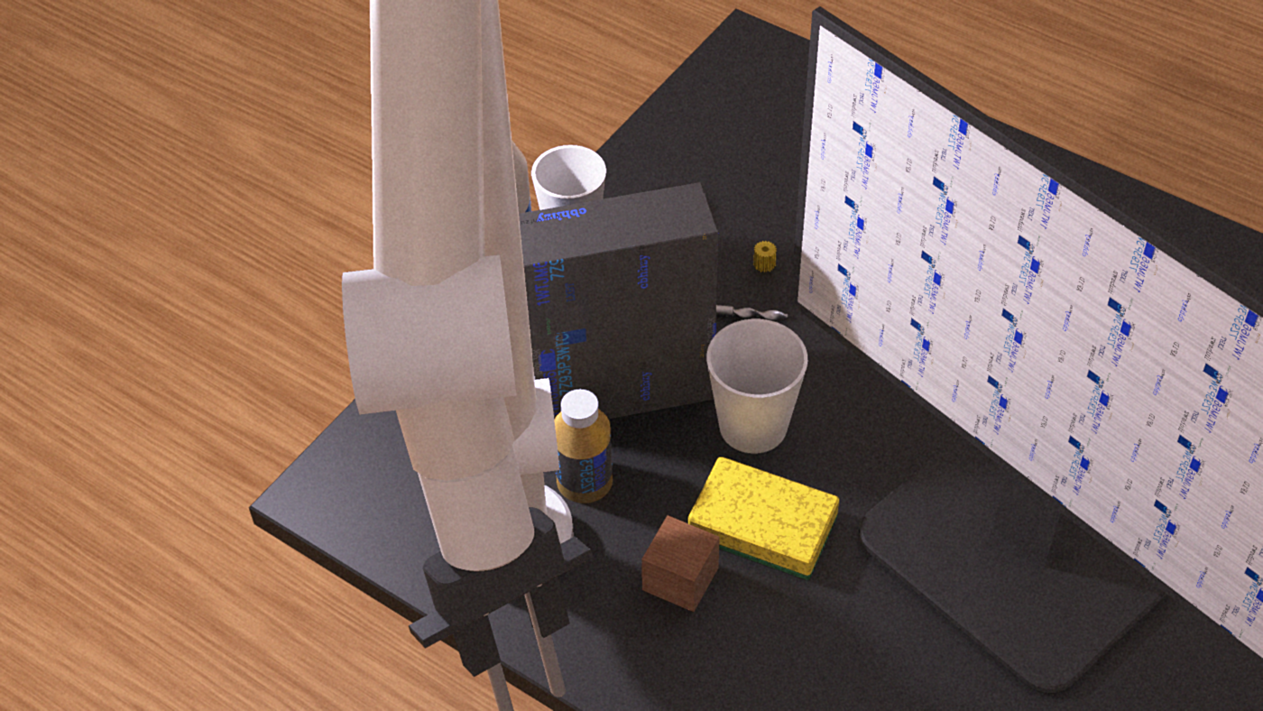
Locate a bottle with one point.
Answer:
(583, 448)

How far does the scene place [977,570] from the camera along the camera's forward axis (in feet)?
4.886

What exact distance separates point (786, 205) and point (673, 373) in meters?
0.276

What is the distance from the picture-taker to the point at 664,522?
1.480 meters

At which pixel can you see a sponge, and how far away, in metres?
(765, 517), 1.504 metres

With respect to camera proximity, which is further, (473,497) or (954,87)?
(954,87)

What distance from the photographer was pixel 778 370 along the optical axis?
157.7cm

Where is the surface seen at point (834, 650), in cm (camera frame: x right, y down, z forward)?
(16.4, 23.7, 145.6)

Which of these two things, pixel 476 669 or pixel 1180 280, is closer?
pixel 476 669

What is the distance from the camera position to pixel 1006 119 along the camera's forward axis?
8.854 ft

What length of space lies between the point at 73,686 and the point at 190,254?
68.3 centimetres

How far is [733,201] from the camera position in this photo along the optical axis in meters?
1.771

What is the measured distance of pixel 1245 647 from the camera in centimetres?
132.4

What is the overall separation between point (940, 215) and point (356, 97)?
1.603 metres

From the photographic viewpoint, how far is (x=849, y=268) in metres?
1.446

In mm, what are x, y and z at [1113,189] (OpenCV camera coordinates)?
(472, -162, 1771)

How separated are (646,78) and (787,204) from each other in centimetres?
104.9

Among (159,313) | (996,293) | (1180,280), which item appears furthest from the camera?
(159,313)

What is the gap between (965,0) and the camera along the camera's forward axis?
2870mm
